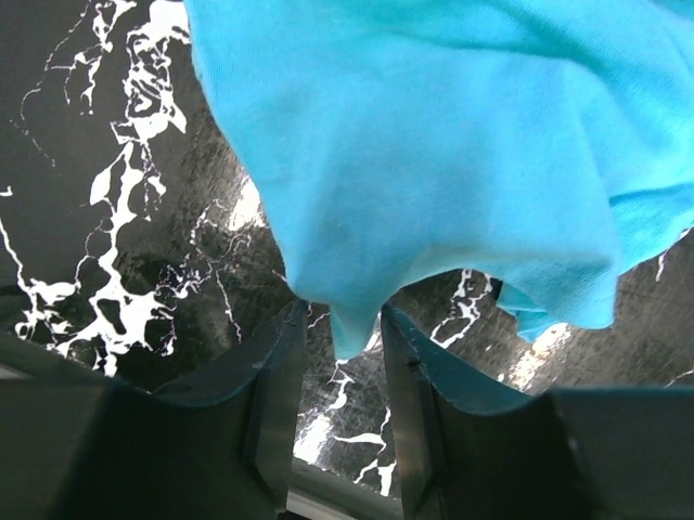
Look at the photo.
[request] Quick one: depth of the spot at x=399, y=52, in millimetres? Tell me briefly.
[reply] The camera is 113 millimeters from the spot at x=399, y=52.
[request] Which has more distance from the camera: the spot at x=619, y=186 or the spot at x=119, y=160? Tell me briefly.
[reply] Looks like the spot at x=119, y=160.
[request] Which of the two, the spot at x=544, y=389 or the spot at x=339, y=38, is further from the camera? Tell me briefly.
[reply] Farther: the spot at x=544, y=389
[request] Does the spot at x=470, y=246 appear closer to the camera than the spot at x=162, y=378 in this picture? Reply YES or NO.
[reply] YES.
